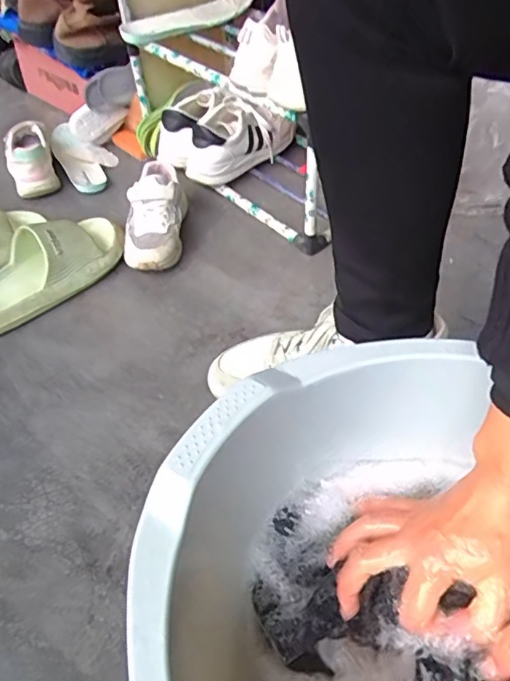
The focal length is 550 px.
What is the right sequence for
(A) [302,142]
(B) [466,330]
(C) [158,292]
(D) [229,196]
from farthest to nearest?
(A) [302,142] > (D) [229,196] > (C) [158,292] > (B) [466,330]

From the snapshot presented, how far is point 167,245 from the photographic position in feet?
2.444

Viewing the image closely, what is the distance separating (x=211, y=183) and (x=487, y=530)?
67.3 centimetres

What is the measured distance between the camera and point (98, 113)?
961 mm

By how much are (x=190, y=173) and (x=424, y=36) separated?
620mm

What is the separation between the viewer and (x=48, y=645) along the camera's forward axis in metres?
0.458

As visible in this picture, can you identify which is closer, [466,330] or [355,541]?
[355,541]

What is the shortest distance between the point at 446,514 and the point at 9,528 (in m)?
0.391

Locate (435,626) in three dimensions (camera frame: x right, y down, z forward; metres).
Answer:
(0.118, 0.186, 0.370)

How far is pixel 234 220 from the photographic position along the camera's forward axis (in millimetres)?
857

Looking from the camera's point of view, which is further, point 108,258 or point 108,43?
point 108,43

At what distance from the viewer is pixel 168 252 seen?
2.449 feet

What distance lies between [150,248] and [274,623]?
48.9cm

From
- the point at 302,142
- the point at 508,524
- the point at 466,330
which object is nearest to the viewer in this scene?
the point at 508,524

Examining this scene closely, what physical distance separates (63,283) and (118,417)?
0.217 meters

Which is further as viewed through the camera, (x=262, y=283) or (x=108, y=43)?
(x=108, y=43)

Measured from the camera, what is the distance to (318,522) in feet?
1.489

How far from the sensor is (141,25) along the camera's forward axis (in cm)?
84.1

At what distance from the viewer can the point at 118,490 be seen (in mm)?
541

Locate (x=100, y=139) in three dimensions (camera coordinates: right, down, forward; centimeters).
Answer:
(-28.1, -36.6, 99.1)

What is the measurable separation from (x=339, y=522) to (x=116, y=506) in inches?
8.50

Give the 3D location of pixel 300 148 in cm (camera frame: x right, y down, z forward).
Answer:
(7.8, -33.4, 95.9)

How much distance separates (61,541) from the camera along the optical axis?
0.512 metres
